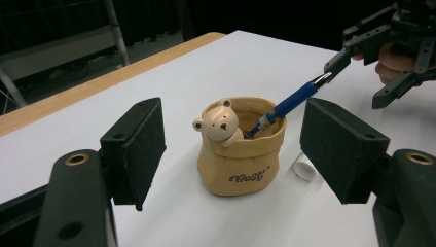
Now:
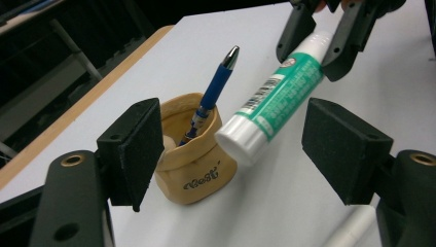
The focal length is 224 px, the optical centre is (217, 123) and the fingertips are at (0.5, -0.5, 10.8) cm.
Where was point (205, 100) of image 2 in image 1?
[280, 108]
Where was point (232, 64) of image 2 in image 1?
[321, 86]
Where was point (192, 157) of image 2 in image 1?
[253, 154]
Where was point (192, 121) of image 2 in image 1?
[258, 123]
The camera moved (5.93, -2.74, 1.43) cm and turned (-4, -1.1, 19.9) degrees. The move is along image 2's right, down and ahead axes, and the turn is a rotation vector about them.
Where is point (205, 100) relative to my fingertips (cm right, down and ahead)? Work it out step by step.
In image 1: (280, 108)
Lens distortion: small
With the camera's turn undone = (280, 108) rotated by (4, 1.1, -19.9) degrees = (274, 71)
Disparity in x = 274 - 205 = 69 px
Pixels from centre = 274 - 217 = 57 px
Depth = (focal length * move right - pixels from centre * move ahead) / disparity = (224 * 5.93 - 57 * 1.43) / 69 = (1328.32 - 81.51) / 69 = 1246.81 / 69 = 18.1 cm
Right of the camera = (x - centre x) * depth / focal length = (205 - 217) * 18.1 / 224 = -1.0 cm
Down from the camera = (y - centre y) * depth / focal length = (100 - 123) * 18.1 / 224 = -1.9 cm
From the fingertips = (right, down, depth) - fingertips = (-1.0, -1.9, 18.1) - (0.5, -0.5, 10.8) = (-1.5, -1.4, 7.3) cm
Between the fingers? no
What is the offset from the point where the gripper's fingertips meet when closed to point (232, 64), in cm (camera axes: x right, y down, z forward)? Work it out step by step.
In image 1: (321, 86)
Lens distortion: small
With the camera's turn undone = (321, 86) rotated by (4, 1.1, -19.9) degrees = (306, 35)
Disparity in x = 306 - 232 = 74 px
Pixels from centre = 306 - 217 = 89 px
Depth = (focal length * move right - pixels from centre * move ahead) / disparity = (224 * 5.93 - 89 * 1.43) / 74 = (1328.32 - 127.27) / 74 = 1201.05 / 74 = 16.2 cm
Right of the camera = (x - centre x) * depth / focal length = (232 - 217) * 16.2 / 224 = 1.1 cm
Down from the camera = (y - centre y) * depth / focal length = (64 - 123) * 16.2 / 224 = -4.3 cm
From the fingertips = (right, down, depth) - fingertips = (1.1, -4.3, 16.2) - (0.5, -0.5, 10.8) = (0.6, -3.8, 5.4) cm
Between the fingers? no
